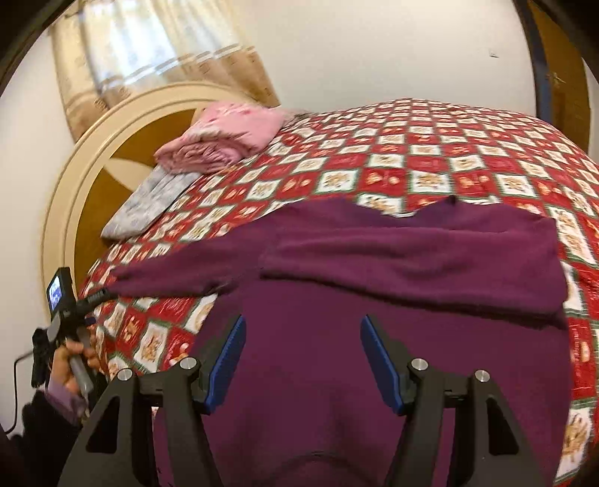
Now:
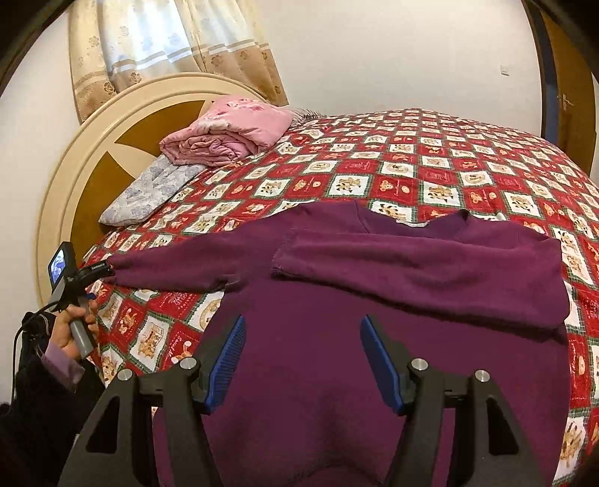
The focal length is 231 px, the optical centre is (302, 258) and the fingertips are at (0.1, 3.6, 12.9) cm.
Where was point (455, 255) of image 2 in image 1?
[444, 243]
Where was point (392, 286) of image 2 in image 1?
[380, 279]
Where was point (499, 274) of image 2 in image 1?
[491, 259]
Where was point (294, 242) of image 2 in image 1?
[282, 242]
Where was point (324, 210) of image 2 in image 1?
[312, 207]
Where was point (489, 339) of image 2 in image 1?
[482, 329]
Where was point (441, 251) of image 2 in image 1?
[429, 240]
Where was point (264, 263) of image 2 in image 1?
[254, 264]
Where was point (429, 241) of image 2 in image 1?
[415, 231]
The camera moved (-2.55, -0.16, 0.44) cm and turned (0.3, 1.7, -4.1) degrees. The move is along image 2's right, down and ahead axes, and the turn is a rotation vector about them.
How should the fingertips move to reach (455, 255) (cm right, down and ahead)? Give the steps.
Same point in image 1: (444, 243)
Lens distortion: too large to triangulate
Depth: about 23.0 cm
Right of the camera: about 18.2 cm
Down from the camera: about -0.3 cm
From the fingertips = (right, down, depth) - fingertips = (18.2, -0.3, 23.0) - (0.1, 3.6, 12.9) = (18.1, -3.9, 10.1) cm
Between the fingers? no
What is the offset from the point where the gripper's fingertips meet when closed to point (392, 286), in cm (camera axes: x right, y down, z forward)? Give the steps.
Same point in image 1: (380, 279)
Lens distortion: too large to triangulate
Depth: about 24.3 cm
Right of the camera: about 10.2 cm
Down from the camera: about 3.1 cm
From the fingertips = (right, down, depth) - fingertips = (10.2, 3.1, 24.3) - (0.1, 3.6, 12.9) = (10.1, -0.5, 11.4) cm
Between the fingers? no
